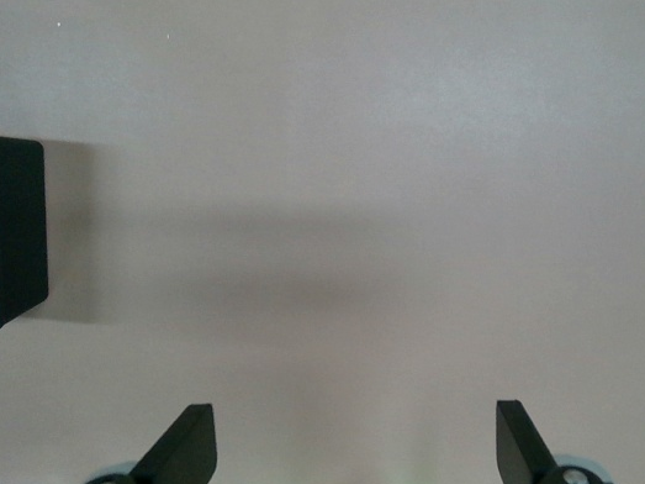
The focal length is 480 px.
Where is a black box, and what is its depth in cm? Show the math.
Position in the image: (19, 231)
Edge pixels: (19, 140), (19, 314)
Apparent size = 314 - 140 = 174 px
Actual size ≈ 22.0 cm
Depth = focal length × actual size / apparent size = 480 × 22.0 / 174 = 60.7 cm
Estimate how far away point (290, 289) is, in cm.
66.5
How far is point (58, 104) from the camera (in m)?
0.63
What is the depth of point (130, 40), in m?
0.61
